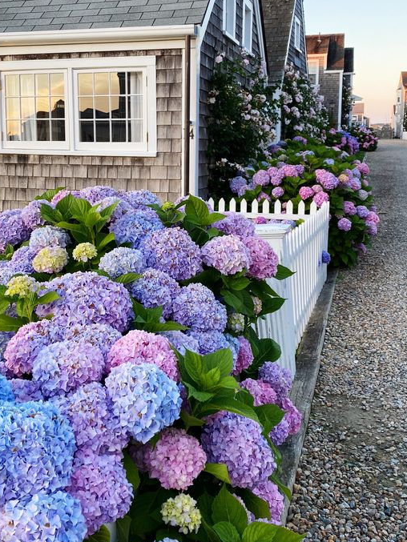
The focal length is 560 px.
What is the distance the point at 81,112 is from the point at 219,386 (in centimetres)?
639

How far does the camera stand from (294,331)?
4306mm

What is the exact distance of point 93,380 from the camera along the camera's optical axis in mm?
1394

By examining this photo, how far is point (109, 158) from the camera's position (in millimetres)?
7160

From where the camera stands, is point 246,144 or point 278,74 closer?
point 246,144

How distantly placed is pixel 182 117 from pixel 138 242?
16.8 feet

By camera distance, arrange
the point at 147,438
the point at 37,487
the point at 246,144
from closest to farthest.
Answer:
1. the point at 37,487
2. the point at 147,438
3. the point at 246,144

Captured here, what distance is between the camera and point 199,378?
1475 millimetres

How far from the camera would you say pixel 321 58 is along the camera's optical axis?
27.9m

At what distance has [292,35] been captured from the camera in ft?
50.6

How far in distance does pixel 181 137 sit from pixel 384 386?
4.00 meters

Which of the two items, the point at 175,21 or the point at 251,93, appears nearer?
the point at 175,21

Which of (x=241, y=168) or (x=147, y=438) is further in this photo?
(x=241, y=168)

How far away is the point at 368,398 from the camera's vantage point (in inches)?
160

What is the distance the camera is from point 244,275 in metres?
2.16

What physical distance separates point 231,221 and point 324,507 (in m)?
1.53

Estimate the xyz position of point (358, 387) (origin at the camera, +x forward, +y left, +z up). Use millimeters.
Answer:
(4233, -1114, -830)

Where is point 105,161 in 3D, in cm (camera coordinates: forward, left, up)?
(718, 128, 143)

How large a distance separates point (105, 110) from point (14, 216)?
5.17 m

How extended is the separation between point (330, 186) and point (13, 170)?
4.19 metres

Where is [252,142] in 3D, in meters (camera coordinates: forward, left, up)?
(8.00, -0.71, 1.85)

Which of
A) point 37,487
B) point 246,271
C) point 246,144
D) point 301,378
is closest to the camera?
point 37,487

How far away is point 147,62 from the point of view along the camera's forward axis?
6766mm
